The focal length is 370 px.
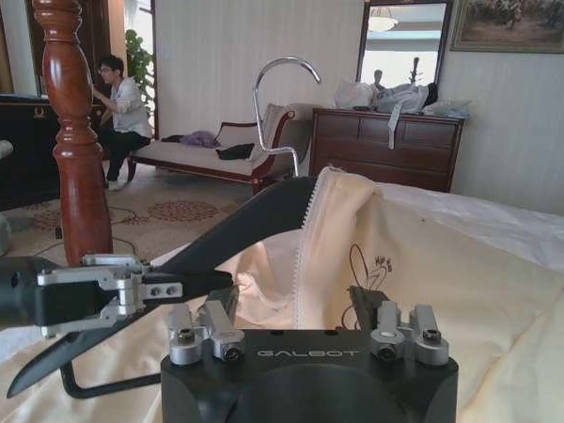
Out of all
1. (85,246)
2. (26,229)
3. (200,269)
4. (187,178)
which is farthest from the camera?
(187,178)

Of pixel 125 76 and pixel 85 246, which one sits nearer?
pixel 85 246

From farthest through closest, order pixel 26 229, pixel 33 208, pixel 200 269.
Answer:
1. pixel 33 208
2. pixel 26 229
3. pixel 200 269

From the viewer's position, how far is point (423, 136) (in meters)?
2.819

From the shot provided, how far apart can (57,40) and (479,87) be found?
3.177 m

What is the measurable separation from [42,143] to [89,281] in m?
3.306

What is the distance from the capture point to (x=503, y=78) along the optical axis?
2.925 metres

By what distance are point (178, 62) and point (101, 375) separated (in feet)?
13.993

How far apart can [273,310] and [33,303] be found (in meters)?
0.367

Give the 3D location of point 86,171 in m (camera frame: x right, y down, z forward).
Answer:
(-0.396, -0.081, 0.735)

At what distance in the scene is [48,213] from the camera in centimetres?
275.4

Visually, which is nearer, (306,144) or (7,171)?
(7,171)

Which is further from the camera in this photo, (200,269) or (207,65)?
(207,65)

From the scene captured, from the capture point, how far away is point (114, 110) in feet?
11.294

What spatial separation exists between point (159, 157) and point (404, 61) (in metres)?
2.432

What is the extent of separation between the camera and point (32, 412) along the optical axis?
37.3cm

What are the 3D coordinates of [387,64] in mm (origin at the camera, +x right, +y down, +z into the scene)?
(920, -1282, 3202)

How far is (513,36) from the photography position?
9.258 feet

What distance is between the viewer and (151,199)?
3287mm

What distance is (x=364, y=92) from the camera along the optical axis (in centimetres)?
310.1

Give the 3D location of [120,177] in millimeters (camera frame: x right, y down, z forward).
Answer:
(-1634, -348, 3700)

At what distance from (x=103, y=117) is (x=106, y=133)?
0.538 ft

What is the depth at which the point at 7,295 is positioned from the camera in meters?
0.219
